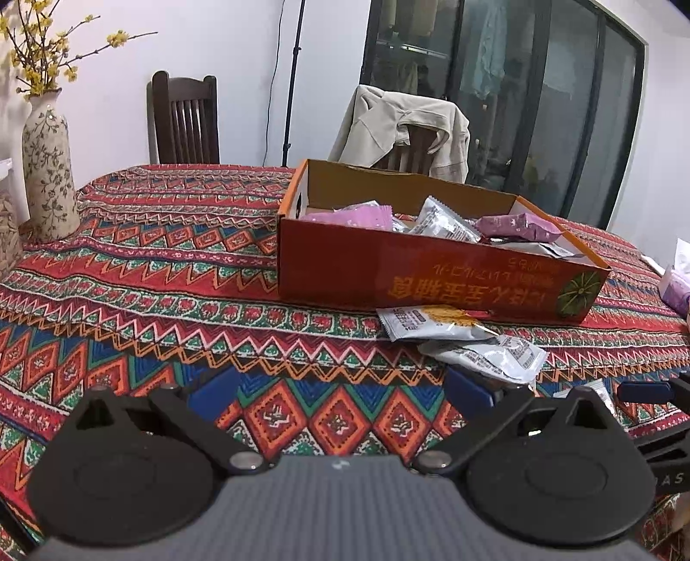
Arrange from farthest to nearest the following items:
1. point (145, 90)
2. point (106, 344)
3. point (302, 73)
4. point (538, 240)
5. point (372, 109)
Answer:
point (302, 73) → point (372, 109) → point (145, 90) → point (538, 240) → point (106, 344)

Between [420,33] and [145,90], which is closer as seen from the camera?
[145,90]

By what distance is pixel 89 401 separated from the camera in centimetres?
6.7

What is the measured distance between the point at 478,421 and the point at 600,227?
10.130 ft

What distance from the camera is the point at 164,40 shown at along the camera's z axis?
540 mm

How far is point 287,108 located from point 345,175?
55.09 inches

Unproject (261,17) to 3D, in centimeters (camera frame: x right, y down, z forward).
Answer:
(-38.8, -131.6, 112.2)

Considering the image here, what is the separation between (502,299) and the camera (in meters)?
0.253

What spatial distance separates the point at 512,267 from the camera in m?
0.233

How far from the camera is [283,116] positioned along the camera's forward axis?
1.535 m

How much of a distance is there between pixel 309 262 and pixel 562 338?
0.243 metres

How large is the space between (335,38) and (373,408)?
1865 mm

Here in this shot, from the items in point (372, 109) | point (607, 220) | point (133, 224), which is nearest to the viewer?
point (133, 224)

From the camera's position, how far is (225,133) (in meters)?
1.132

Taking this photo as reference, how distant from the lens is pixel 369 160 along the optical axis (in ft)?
3.838

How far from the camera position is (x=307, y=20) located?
1.262 m

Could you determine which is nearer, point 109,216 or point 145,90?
point 109,216

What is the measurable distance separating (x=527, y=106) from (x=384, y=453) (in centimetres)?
228.9

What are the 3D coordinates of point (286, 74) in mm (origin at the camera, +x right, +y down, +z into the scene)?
(-287, -1109, 1402)

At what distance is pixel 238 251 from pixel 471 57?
249.9 cm

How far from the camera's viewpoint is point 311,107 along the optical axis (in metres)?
1.554

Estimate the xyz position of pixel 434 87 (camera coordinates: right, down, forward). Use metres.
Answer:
(0.602, -1.287, 1.731)
